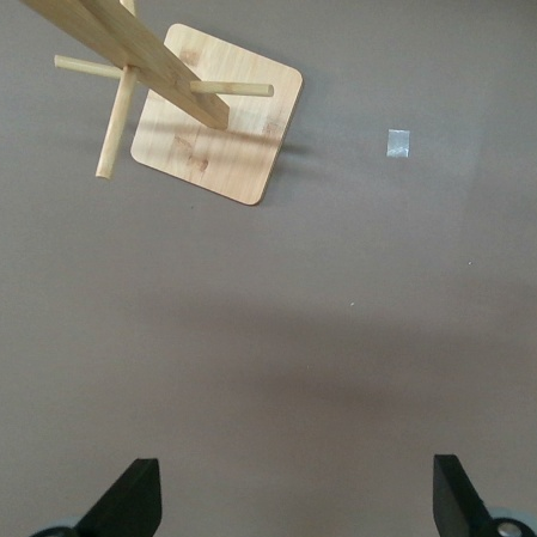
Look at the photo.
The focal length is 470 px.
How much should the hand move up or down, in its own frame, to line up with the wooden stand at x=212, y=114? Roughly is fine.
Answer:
up: 22 centimeters
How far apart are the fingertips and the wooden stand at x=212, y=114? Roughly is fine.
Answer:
40 centimeters
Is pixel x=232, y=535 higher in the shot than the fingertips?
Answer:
no
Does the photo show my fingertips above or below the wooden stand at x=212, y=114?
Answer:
below
